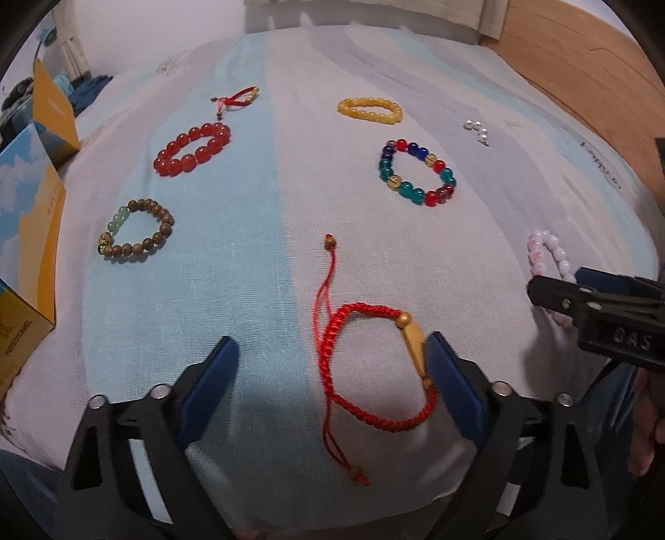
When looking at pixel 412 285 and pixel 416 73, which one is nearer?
pixel 412 285

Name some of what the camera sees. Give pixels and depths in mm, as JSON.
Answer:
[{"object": "gold tube bead", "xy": [413, 344], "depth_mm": 110}]

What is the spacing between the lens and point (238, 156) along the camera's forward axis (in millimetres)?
181

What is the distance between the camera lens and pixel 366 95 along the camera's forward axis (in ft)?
0.86

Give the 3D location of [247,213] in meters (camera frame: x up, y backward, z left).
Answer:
(0.037, -0.150, 0.051)

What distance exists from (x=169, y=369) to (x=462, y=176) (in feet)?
0.79

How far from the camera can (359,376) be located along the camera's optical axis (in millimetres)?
105

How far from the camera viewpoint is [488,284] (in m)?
0.13

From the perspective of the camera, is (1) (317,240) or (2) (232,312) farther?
(1) (317,240)

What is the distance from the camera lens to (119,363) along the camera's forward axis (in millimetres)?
97

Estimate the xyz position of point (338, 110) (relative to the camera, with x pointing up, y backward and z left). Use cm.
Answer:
(16.8, -22.6, -0.9)

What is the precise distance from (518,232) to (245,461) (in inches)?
8.76

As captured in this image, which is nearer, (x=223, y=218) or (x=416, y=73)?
(x=223, y=218)

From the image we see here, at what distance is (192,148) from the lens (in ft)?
0.63

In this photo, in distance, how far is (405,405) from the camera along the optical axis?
0.10 meters

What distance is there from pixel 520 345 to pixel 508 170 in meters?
0.18

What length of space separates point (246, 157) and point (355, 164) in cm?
8.6

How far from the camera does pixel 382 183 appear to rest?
168mm
